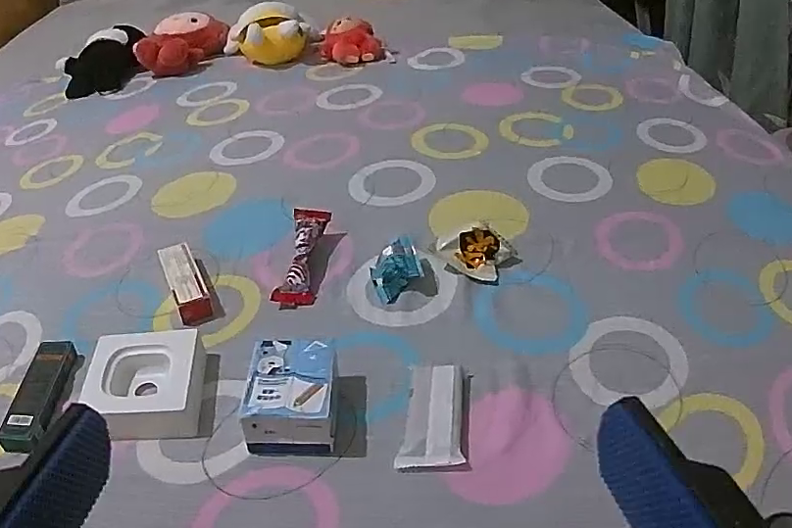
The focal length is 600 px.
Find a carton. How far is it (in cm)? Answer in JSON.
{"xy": [290, 410], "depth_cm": 39.9}
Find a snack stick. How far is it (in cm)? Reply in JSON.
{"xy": [303, 257], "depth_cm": 57.8}
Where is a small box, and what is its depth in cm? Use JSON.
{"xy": [189, 283], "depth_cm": 56.0}
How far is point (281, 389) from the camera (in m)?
0.416
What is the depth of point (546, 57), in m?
1.048
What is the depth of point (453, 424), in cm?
42.4
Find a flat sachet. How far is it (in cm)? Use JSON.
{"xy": [436, 415], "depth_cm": 43.1}
